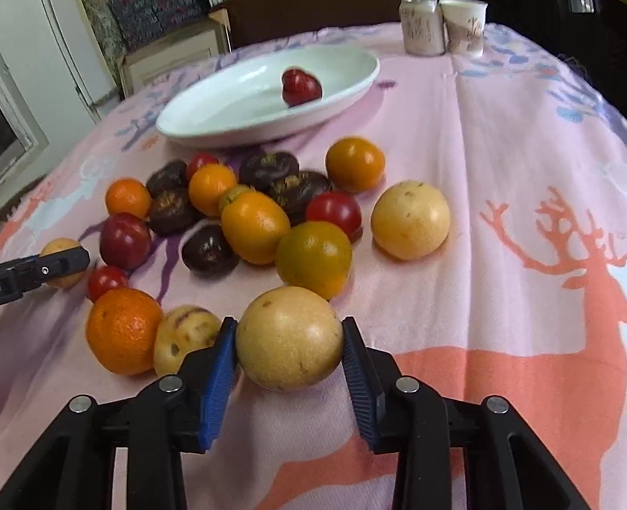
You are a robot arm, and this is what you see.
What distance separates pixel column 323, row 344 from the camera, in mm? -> Approx. 105 mm.
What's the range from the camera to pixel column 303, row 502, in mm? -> Approx. 94 mm.
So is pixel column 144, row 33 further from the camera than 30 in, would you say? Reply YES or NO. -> YES.
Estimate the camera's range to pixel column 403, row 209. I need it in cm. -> Approx. 14.6 cm.
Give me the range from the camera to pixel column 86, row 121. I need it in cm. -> Approx. 110.7 cm.
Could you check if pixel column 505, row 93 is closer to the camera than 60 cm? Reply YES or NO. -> YES.
